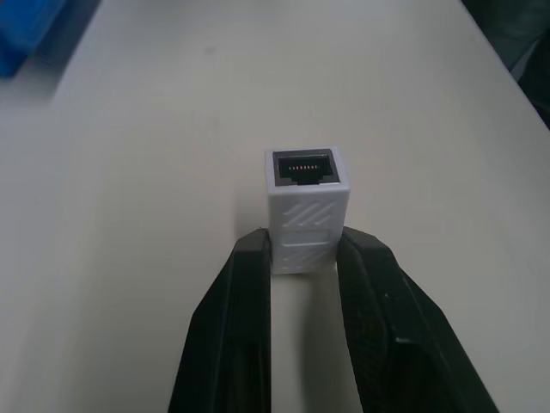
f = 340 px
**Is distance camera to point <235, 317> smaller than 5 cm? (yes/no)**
no

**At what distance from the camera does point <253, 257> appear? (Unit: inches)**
Roughly 3.0 in from the viewpoint.

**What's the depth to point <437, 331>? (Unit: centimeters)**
Roughly 6.1 cm from the viewpoint.

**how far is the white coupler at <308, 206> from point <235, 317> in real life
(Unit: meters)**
About 0.034 m.

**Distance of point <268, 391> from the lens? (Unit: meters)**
Roughly 0.064 m from the viewpoint.

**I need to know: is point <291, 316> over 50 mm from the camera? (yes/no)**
yes

